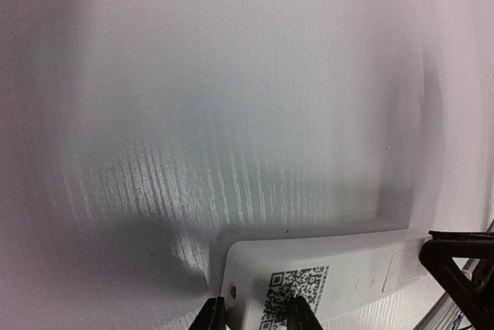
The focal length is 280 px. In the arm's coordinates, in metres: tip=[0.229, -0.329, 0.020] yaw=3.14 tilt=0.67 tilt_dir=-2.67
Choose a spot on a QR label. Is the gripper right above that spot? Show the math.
QR label: pixel (292, 297)
Spot straight below the gripper: (254, 311)
Offset right in the picture: about 0.011 m
Offset up in the picture: about 0.006 m
Picture right, in the arm's axes = (cos(yaw), sin(yaw)) = (cos(3.14), sin(3.14)) = (-1.000, 0.002)
Picture up, in the arm's axes = (-sin(yaw), cos(yaw)) = (-0.002, -1.000)
Move = offset right * picture right + offset up * picture up = 0.011 * (-1.000, 0.002) + 0.006 * (-0.002, -1.000) = (-0.011, -0.006) m
New position = tip + move = (0.229, -0.329) + (-0.011, -0.006) = (0.218, -0.335) m
Distance to move = sqrt((-0.011)^2 + (-0.006)^2) = 0.013 m
Lined up (within 0.02 m)? 0.013 < 0.02, so yes
